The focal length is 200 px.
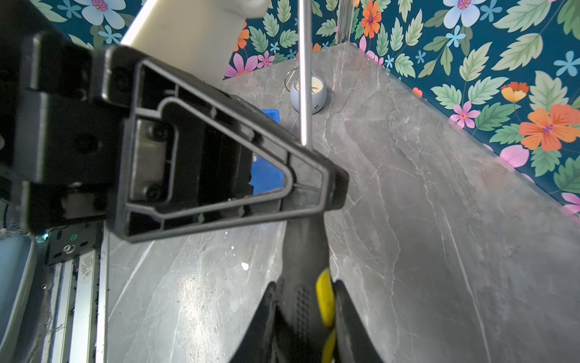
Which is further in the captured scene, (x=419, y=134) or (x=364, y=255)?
(x=419, y=134)

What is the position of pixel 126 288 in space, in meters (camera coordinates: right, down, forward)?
(-0.260, 0.157, 0.299)

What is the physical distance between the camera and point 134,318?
27.9 cm

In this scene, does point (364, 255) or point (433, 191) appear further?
point (433, 191)

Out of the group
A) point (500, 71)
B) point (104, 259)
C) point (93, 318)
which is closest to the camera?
point (93, 318)

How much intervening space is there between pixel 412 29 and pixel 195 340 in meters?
0.70

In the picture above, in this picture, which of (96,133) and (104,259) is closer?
(96,133)

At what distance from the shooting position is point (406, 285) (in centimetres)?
29.1

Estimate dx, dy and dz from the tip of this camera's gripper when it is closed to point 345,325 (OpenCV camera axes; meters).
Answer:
(0.014, -0.008, -0.033)

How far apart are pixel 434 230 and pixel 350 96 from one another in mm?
344

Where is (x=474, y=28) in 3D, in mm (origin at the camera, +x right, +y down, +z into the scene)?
(325, -259, 384)

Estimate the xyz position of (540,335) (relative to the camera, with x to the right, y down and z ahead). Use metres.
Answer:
(0.300, 0.191, 0.256)

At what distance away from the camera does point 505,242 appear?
0.32m

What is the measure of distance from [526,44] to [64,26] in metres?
0.88

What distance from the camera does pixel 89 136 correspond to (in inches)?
3.11

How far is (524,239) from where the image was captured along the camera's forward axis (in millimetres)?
319

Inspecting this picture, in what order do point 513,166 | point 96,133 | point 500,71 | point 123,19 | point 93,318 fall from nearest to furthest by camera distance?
point 96,133 < point 93,318 < point 500,71 < point 513,166 < point 123,19

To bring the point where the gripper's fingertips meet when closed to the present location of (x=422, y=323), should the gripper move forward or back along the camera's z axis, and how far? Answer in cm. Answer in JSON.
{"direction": "forward", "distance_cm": 17.2}

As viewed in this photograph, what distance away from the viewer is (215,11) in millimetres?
106

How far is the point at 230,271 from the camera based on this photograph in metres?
0.31

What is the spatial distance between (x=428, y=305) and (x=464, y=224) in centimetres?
14.2

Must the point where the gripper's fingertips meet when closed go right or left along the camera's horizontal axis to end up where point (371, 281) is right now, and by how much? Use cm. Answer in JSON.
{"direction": "right", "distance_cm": 10.1}

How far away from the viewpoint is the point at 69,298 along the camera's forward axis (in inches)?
11.54

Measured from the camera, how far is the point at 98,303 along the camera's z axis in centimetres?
29.0

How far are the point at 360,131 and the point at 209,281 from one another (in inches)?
15.37

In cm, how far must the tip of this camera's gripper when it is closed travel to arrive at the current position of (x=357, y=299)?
23.2

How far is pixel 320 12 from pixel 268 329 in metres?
0.79
